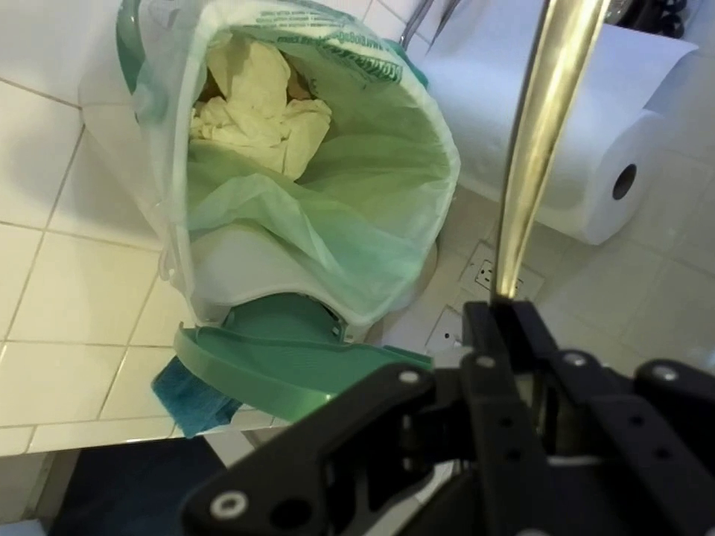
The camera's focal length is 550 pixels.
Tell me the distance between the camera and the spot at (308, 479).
3.6 in

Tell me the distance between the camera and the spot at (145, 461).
87.5 in

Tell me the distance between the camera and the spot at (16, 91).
17.5 in

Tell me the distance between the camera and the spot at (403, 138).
19.1 in

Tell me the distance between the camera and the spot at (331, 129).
22.8 in

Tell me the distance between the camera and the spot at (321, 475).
3.6 in

